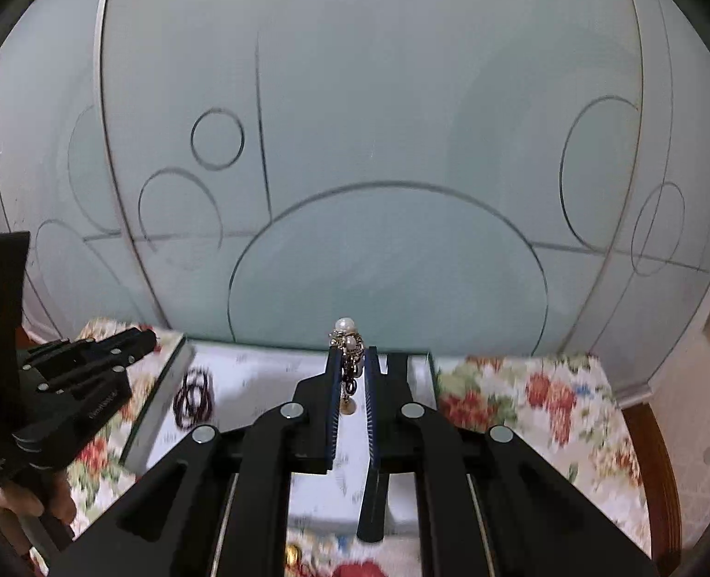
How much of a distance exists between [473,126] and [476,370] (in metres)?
0.292

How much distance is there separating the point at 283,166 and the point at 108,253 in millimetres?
375

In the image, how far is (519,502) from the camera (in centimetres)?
3.9

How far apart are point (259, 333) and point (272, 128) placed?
0.299m

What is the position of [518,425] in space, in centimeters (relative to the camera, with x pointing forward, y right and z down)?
(26.9, 19.3, 16.2)

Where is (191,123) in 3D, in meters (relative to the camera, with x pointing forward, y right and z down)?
(0.241, -0.183, -0.184)

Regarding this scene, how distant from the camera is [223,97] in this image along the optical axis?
225 millimetres

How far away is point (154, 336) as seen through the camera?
17.9 centimetres

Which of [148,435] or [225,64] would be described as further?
[148,435]

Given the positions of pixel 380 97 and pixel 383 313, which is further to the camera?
pixel 383 313

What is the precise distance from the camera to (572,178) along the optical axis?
241 millimetres

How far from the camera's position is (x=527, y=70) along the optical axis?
18.1 cm

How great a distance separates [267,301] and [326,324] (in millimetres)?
90

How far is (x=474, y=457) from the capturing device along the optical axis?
0.061 meters

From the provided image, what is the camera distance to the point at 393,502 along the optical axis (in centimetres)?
21.1

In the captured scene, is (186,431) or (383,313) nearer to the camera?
(186,431)

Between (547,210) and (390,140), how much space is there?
7.84 inches

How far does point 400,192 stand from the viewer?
11.05 inches

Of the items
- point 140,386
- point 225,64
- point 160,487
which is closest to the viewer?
point 160,487

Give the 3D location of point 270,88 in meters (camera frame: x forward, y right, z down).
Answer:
(0.221, -0.083, -0.197)

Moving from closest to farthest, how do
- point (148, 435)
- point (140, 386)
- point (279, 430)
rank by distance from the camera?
point (279, 430) → point (148, 435) → point (140, 386)

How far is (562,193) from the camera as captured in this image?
0.834 ft

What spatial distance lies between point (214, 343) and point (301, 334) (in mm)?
130
